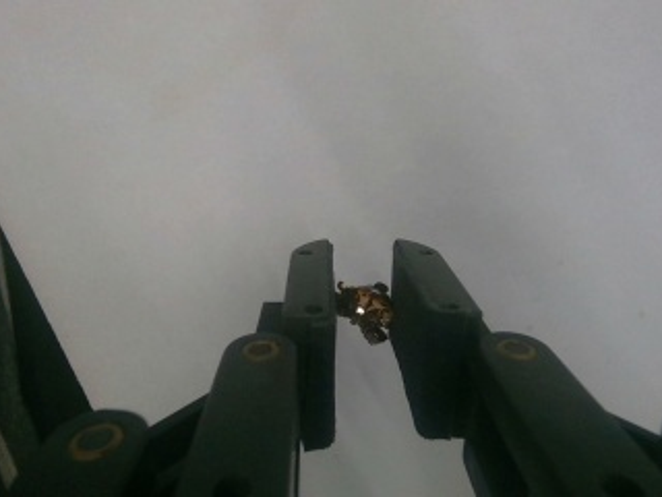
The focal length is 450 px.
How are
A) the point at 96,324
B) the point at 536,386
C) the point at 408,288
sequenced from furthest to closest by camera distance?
the point at 96,324, the point at 408,288, the point at 536,386

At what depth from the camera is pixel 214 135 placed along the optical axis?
0.446 feet

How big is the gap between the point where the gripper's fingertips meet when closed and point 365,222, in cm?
3.0

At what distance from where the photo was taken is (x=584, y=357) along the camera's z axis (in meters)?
0.141

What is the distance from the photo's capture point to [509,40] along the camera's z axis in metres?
0.145

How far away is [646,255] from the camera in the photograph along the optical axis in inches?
5.67

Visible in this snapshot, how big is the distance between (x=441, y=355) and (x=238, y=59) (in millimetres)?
109

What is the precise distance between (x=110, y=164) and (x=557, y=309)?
14.4cm

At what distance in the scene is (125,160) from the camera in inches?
5.26

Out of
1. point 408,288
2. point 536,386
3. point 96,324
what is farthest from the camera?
point 96,324

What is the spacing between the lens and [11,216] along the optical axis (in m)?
0.130

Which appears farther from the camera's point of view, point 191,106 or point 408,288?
point 191,106

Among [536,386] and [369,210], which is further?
[369,210]

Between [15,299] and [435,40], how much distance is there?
183 mm

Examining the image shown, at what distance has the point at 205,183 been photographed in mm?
135

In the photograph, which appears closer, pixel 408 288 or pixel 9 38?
pixel 408 288

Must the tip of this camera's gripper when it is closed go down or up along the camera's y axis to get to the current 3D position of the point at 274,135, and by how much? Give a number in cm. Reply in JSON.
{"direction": "up", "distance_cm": 4.1}

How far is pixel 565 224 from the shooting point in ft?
0.468

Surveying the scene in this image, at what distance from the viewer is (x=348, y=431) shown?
13.5cm

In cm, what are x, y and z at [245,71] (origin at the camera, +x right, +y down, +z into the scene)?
(-2.7, -5.5, 13.8)

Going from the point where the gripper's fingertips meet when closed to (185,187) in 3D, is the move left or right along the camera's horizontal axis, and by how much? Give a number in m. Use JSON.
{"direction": "left", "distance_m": 0.049}

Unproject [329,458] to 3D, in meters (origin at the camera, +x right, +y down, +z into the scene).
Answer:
(0.000, 0.063, 0.134)

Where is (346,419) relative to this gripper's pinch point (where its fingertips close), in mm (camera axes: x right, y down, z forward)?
(0, 45, 22)

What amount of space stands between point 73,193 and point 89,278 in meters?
0.026

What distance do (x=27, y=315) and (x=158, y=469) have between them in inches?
5.86

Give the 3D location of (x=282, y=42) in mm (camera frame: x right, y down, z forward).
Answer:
(-15, -64, 139)

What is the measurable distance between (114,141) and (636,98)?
165mm
